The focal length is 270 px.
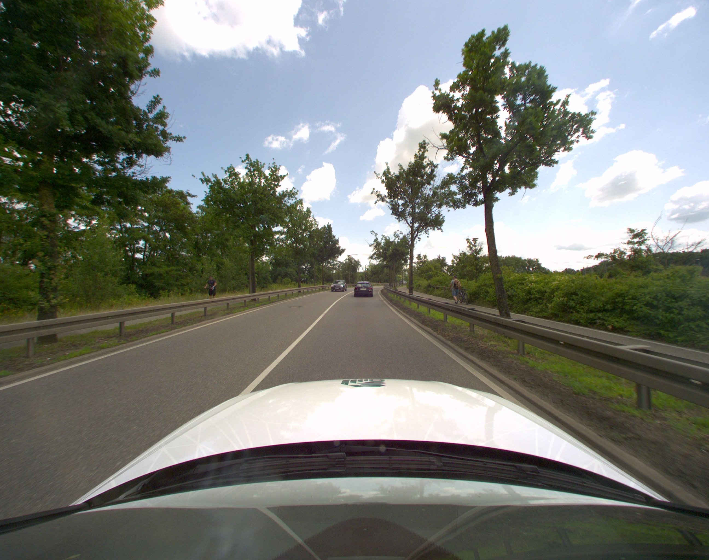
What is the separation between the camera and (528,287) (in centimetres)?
1053

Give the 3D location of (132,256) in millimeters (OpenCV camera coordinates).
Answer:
(-21507, -2084, 25173)

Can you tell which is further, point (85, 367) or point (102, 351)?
point (102, 351)

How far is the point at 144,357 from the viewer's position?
215 inches

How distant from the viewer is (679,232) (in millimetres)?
11512

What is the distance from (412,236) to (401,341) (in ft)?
40.7

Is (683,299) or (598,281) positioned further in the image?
(598,281)

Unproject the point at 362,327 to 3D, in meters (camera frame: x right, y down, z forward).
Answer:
(0.10, 1.60, 8.79)

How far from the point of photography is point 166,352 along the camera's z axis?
233 inches

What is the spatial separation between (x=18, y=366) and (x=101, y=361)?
43.3 inches

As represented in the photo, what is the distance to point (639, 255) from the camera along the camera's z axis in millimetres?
11959

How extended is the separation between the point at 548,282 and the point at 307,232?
25.1 meters

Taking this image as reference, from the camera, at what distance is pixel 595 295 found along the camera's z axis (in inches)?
304

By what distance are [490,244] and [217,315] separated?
11.1 meters

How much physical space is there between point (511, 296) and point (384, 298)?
12.1 meters

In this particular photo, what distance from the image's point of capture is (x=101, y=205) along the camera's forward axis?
7413 mm

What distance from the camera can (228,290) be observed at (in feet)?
88.1

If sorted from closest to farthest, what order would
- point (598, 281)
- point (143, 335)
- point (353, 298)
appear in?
1. point (143, 335)
2. point (598, 281)
3. point (353, 298)

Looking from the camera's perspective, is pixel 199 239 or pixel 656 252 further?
pixel 199 239

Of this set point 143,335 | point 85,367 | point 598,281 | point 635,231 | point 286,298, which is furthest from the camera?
point 286,298

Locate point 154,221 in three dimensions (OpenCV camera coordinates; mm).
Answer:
(-18695, -5109, 24154)

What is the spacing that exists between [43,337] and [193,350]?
2540 millimetres

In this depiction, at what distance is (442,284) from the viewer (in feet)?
79.9
